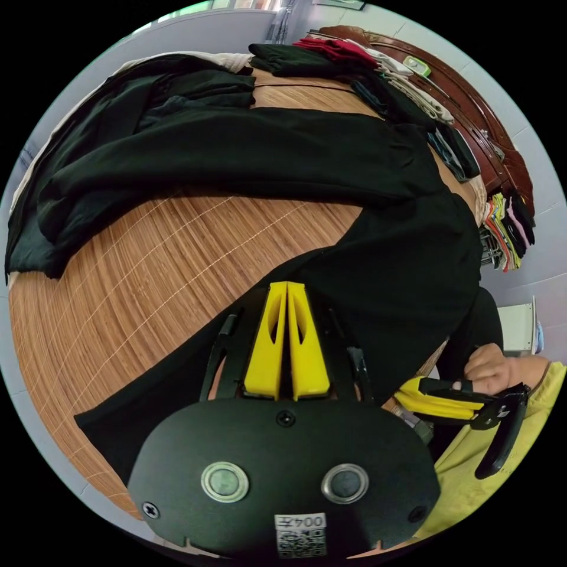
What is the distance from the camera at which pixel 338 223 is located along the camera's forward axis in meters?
0.282

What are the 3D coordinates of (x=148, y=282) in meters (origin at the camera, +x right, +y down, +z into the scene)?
(-0.216, -0.010, 0.211)

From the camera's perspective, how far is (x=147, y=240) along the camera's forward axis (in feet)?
0.717

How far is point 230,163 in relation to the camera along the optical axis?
21.0cm

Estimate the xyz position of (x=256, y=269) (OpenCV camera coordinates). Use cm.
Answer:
(-4.3, -2.9, 24.3)

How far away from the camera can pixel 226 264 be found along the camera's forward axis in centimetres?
23.7

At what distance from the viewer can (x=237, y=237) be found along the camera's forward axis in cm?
24.6

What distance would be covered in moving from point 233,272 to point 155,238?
0.155m

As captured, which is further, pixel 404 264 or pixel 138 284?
pixel 404 264

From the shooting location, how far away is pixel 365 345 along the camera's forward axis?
232 mm

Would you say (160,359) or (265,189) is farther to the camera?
(265,189)

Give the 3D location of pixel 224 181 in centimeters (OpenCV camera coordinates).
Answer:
(-9.7, -17.1, 22.3)

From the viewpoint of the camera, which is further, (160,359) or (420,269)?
(420,269)

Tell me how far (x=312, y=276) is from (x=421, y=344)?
10.18 inches

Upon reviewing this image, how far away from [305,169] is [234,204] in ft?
0.453

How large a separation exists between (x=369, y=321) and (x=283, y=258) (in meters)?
0.168

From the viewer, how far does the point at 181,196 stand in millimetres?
238

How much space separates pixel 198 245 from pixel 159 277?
81mm

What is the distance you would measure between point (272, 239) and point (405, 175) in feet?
1.442

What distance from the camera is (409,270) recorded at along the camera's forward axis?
26.8 centimetres

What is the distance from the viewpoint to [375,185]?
274mm
